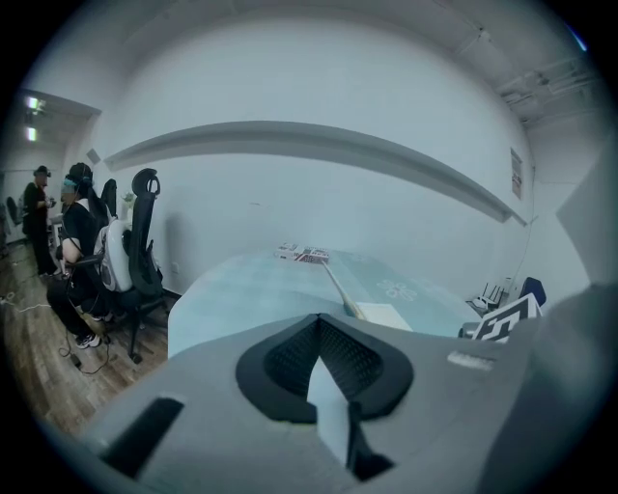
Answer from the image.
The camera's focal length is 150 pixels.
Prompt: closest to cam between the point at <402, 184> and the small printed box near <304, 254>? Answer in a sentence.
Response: Of the small printed box near <304, 254> and the point at <402, 184>, the one nearer the lens is the small printed box near <304, 254>.

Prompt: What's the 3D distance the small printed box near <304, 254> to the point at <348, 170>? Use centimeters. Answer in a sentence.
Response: From the small printed box near <304, 254> to the point at <348, 170> it is 63.8 cm.

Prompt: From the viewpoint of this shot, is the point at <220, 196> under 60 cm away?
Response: no

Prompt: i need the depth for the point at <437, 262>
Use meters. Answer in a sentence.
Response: The point at <437, 262> is at a depth of 1.033 m.

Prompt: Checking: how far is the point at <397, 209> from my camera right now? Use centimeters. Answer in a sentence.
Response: The point at <397, 209> sits 94.1 cm from the camera.

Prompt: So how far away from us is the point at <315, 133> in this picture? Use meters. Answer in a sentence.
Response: The estimated depth of the point at <315, 133> from the camera is 0.791 m.

